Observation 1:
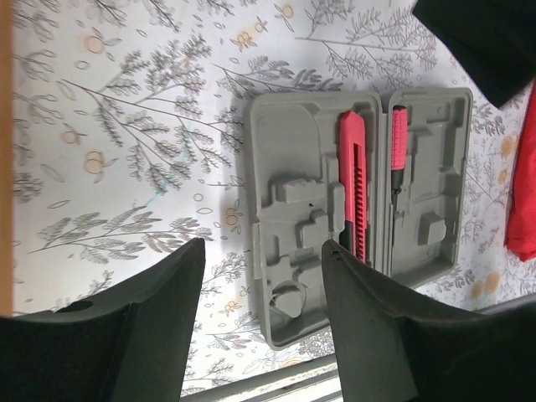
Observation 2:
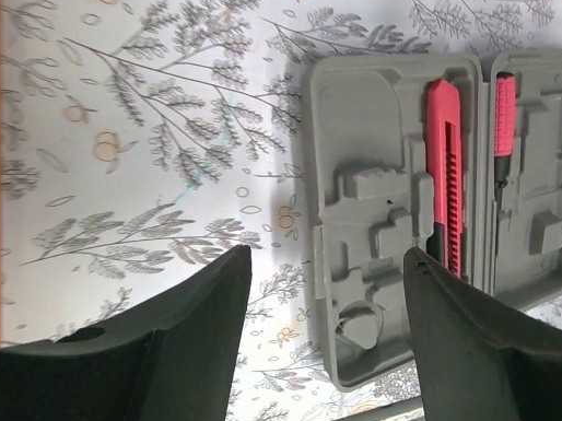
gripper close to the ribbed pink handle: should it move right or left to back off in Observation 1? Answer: left
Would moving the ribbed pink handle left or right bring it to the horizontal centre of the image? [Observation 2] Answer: left
